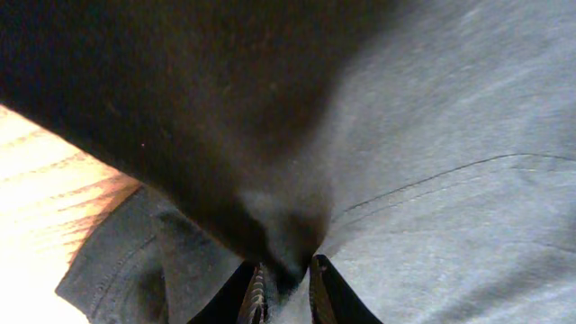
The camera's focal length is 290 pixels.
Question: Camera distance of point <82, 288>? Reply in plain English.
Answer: The camera sees point <82, 288> at a depth of 13.1 centimetres.

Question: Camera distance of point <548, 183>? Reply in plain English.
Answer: The camera sees point <548, 183> at a depth of 11.3 centimetres.

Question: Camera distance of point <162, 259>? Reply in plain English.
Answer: The camera sees point <162, 259> at a depth of 12.6 centimetres.

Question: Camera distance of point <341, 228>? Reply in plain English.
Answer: The camera sees point <341, 228> at a depth of 12.2 centimetres.

